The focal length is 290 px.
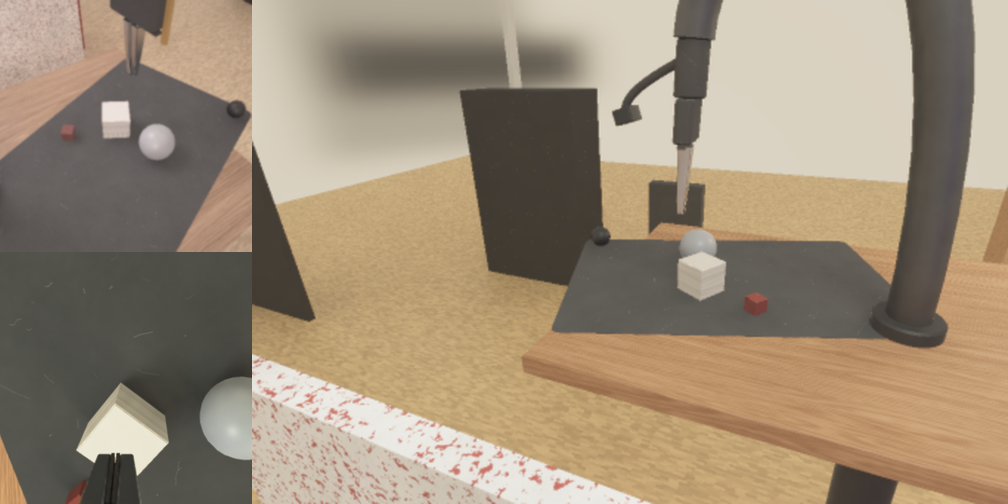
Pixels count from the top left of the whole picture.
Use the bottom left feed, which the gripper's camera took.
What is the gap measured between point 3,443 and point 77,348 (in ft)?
0.428

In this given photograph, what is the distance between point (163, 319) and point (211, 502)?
198 mm

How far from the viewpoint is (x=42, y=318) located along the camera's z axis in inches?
10.19

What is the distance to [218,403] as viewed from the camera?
0.723 feet

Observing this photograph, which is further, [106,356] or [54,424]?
[54,424]

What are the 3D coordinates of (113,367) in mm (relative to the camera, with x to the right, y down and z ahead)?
(-11, -10, 268)

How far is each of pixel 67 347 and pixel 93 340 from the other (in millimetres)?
25

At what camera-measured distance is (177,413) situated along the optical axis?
27.7 centimetres

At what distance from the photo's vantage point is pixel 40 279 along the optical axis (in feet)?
0.817

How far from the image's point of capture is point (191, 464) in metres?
0.292

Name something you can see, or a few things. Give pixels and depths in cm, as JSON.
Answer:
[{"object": "cube", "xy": [125, 429], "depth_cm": 22.7}, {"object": "ball", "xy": [243, 418], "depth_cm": 20.7}, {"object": "block", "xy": [75, 494], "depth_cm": 29.2}]

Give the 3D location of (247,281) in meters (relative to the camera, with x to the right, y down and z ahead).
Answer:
(0.099, -0.079, 0.238)

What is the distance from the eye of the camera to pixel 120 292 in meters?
0.248

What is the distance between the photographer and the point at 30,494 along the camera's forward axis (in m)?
0.317

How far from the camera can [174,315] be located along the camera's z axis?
0.250 m

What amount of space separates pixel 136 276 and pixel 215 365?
10.4cm

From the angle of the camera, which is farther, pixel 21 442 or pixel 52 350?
pixel 21 442
